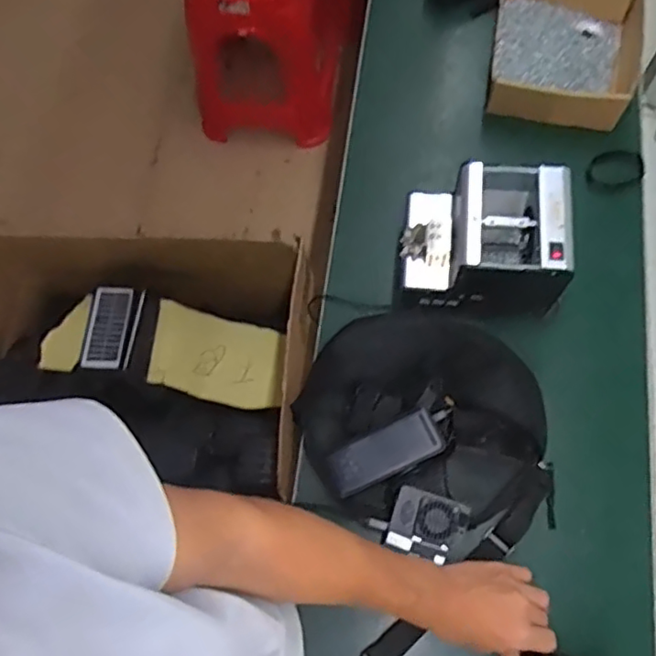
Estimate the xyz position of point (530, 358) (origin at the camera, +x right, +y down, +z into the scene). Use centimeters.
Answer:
(24.8, 3.7, 75.2)

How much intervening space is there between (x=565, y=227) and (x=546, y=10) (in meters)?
0.423

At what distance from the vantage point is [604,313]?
2.490ft

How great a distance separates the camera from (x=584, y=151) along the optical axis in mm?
817

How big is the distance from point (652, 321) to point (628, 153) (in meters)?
0.224

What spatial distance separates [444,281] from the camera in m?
0.708

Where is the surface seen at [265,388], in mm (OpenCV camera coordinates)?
(-114, 110, 1117)

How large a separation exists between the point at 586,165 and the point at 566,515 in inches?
17.65

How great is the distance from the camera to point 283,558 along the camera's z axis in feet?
1.431

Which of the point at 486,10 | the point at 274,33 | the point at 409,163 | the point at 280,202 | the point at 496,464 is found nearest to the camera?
the point at 496,464

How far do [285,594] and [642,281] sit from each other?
0.579m

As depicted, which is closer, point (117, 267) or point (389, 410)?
point (389, 410)

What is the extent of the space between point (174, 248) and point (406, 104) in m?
0.451

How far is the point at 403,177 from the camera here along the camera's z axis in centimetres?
104.9

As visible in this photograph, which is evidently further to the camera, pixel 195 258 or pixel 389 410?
pixel 195 258

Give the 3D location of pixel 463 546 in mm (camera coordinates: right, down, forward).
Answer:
(149, 241, 679)

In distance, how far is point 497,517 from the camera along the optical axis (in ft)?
2.248

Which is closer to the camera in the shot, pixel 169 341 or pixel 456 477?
pixel 456 477

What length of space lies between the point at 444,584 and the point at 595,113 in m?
0.620

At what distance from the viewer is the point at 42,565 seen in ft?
0.775

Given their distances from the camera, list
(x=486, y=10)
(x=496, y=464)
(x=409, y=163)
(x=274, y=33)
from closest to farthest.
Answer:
(x=496, y=464) → (x=486, y=10) → (x=409, y=163) → (x=274, y=33)

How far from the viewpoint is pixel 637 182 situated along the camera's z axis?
795mm

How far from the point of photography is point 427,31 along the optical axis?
3.160 feet
